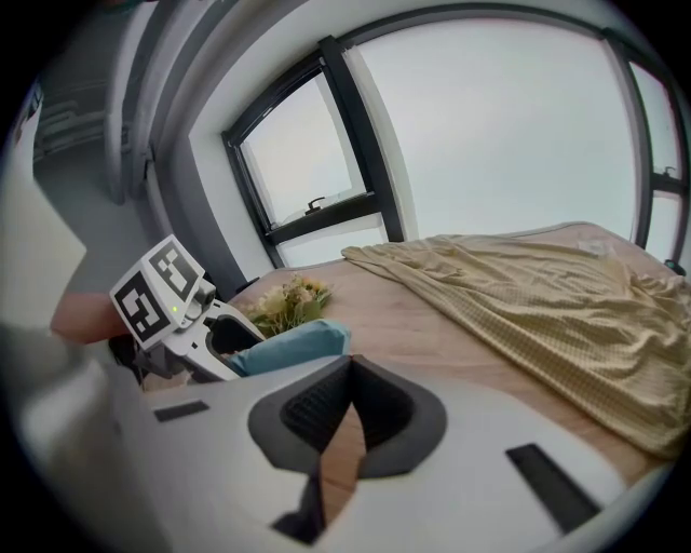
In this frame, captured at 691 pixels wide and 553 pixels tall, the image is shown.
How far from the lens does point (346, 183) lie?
82.0 centimetres

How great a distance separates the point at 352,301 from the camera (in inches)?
12.99

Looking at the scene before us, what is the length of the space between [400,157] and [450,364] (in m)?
0.829

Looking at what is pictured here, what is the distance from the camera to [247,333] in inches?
8.20

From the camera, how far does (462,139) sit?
0.505 metres

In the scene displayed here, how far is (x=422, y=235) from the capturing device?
804mm

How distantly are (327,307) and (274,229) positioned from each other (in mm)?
983

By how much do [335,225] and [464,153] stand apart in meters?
0.758

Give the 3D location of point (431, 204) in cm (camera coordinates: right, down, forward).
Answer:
(39.8, -33.6, 71.2)

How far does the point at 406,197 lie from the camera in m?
0.730

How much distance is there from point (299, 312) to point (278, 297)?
2.10 inches

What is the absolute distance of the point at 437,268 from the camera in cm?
29.6

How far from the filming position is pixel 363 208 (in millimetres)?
792

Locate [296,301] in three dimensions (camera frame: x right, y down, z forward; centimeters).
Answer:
(-10.3, 5.5, 30.6)

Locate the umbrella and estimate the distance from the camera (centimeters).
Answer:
[289, 344], 16.1 centimeters

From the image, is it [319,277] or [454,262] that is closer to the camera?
[454,262]

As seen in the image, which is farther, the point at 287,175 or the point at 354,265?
the point at 287,175

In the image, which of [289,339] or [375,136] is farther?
[375,136]
